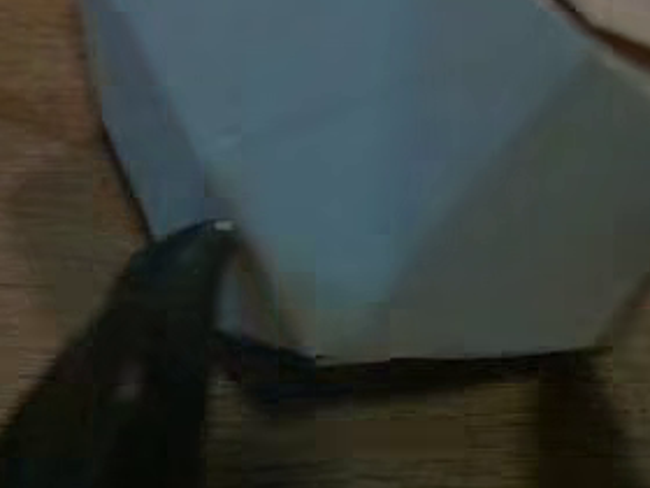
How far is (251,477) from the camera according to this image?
5.34 inches

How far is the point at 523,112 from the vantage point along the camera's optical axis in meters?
0.088

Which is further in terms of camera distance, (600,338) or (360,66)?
(600,338)

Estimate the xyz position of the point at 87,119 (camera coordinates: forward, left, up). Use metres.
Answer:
(0.174, 0.044, 0.023)

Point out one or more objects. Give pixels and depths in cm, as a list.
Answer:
- carton (370, 101): 9.9 cm

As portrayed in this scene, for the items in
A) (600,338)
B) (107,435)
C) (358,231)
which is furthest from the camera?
(600,338)

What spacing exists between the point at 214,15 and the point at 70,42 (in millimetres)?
78

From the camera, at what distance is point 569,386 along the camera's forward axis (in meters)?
0.140

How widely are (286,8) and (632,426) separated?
3.08 inches

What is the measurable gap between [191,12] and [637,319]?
0.081 m

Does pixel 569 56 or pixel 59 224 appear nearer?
pixel 569 56

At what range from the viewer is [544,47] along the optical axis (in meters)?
0.087

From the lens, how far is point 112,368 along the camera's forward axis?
0.276 ft

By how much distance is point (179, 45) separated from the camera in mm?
121

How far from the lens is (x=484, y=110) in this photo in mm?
91

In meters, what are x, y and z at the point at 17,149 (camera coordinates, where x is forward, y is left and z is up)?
(0.169, 0.054, 0.017)

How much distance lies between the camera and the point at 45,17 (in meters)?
0.190

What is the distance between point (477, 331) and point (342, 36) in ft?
0.124
